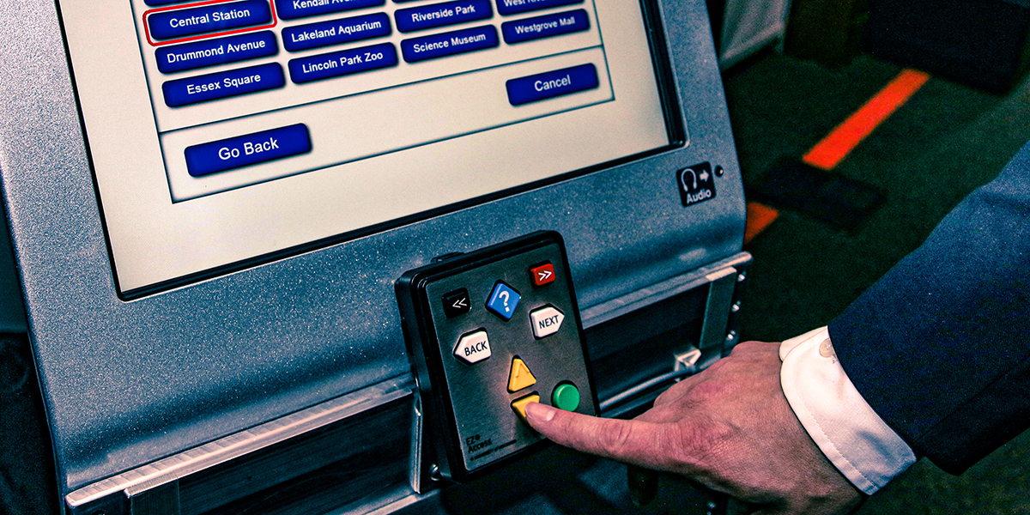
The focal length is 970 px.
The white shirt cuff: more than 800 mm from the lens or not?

No.

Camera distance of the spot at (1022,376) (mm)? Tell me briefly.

Its depth is about 455 mm.

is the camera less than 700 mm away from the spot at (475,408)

Yes.

